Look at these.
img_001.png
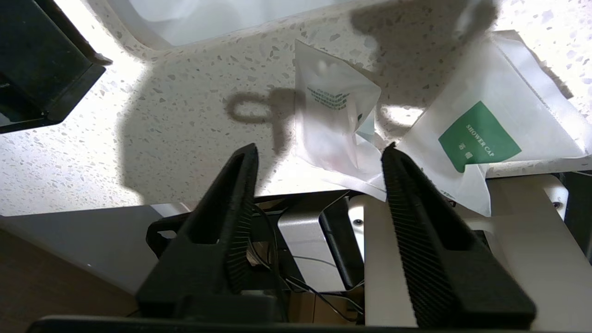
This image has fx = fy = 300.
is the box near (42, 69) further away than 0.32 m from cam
No.
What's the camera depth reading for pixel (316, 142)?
0.196 m.
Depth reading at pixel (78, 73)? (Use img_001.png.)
0.158 m.
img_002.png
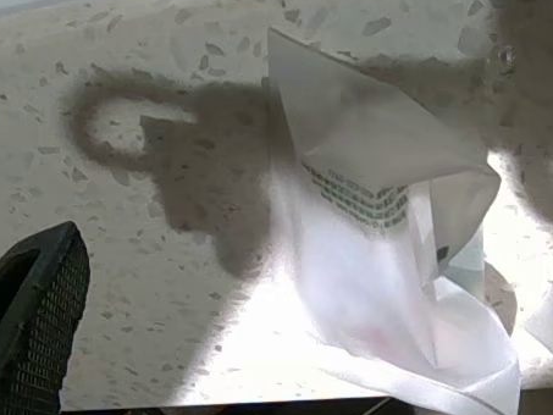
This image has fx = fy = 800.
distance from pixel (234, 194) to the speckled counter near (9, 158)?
0.051 m.
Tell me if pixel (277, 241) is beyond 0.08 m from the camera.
Yes.
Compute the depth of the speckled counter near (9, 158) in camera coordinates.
0.183 m.
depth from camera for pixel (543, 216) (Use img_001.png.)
0.250 m.
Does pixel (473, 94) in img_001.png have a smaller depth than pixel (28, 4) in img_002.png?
Yes.
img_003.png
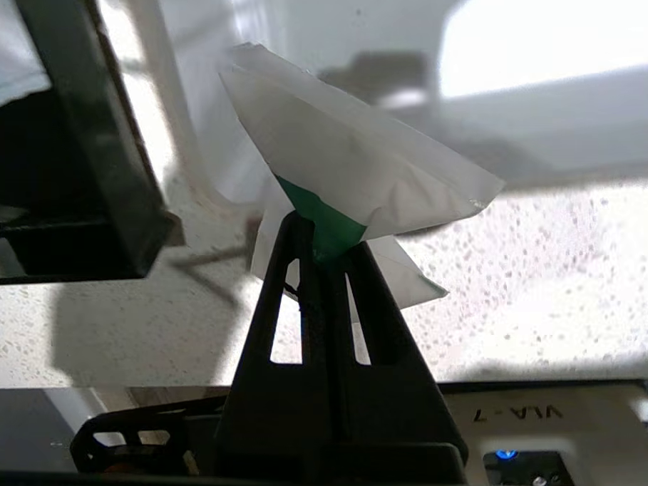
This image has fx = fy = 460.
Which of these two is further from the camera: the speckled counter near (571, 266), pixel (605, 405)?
Pixel (605, 405).
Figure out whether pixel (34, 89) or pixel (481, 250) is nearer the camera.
Pixel (34, 89).
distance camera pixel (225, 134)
0.251 m.
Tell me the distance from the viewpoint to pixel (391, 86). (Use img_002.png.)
0.153 m.
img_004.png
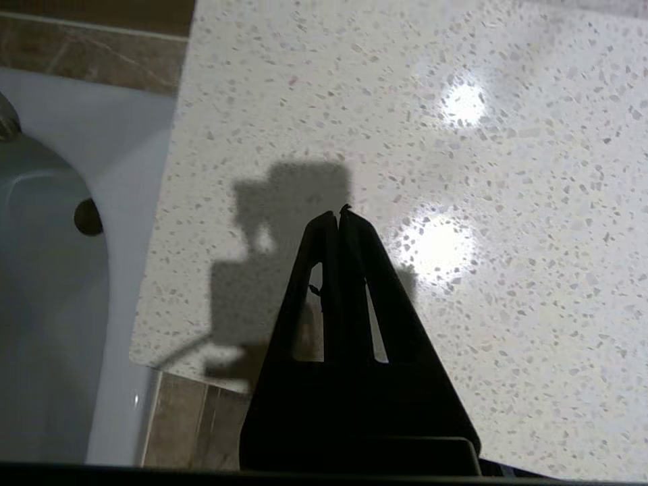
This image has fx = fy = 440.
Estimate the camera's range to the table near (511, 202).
0.256 m.
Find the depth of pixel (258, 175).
0.276 m.
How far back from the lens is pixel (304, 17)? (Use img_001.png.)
0.150 m.
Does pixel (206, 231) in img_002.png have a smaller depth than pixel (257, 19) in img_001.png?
No.
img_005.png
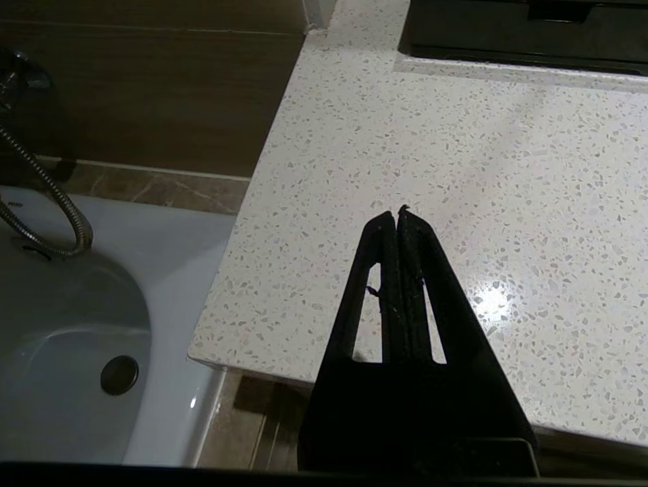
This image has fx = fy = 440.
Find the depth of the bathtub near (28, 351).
1.007 m.
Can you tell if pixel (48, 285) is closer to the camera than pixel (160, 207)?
No.
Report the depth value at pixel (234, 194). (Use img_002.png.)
0.179 m.
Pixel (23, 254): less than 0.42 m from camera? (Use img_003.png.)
Yes.
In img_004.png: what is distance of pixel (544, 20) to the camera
0.255 m.
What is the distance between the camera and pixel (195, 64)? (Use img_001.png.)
0.169 m.
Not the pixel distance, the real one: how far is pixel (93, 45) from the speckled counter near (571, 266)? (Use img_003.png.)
0.249 m.
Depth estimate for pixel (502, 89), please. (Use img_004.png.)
0.258 m.
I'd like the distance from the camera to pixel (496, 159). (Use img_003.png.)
0.251 m.
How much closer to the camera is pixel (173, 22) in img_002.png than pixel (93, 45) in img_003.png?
0.039 m.
